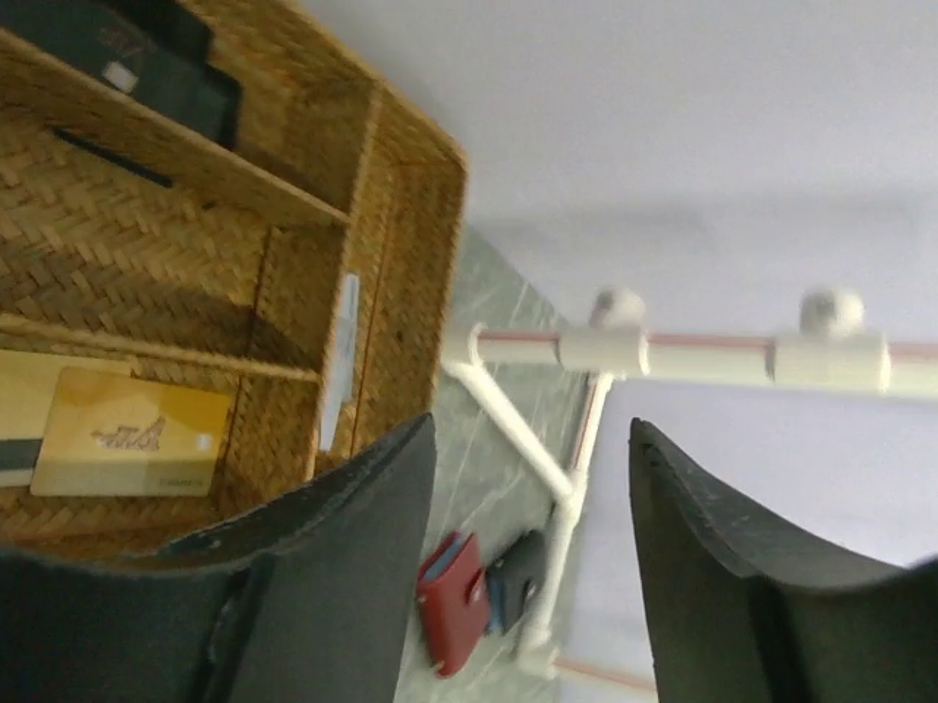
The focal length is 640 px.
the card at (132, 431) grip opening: 5 cm.
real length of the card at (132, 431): 8 cm.
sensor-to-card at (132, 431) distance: 29 cm.
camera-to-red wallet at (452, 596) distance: 54 cm.
